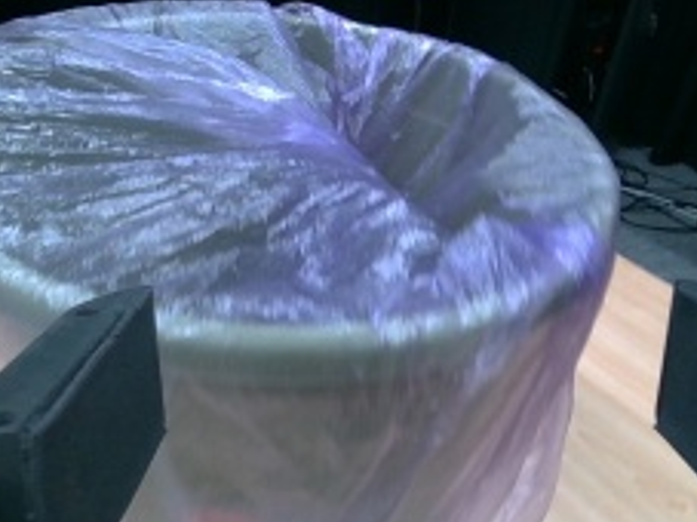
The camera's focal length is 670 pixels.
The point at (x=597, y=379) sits 16.4 in from the camera.
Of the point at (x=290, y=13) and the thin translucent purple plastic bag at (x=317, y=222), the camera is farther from the point at (x=290, y=13).
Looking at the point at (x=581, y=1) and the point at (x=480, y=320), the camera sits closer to the point at (x=480, y=320).
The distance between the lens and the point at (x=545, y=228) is 7.1 in.
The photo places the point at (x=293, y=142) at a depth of 8.4 in.
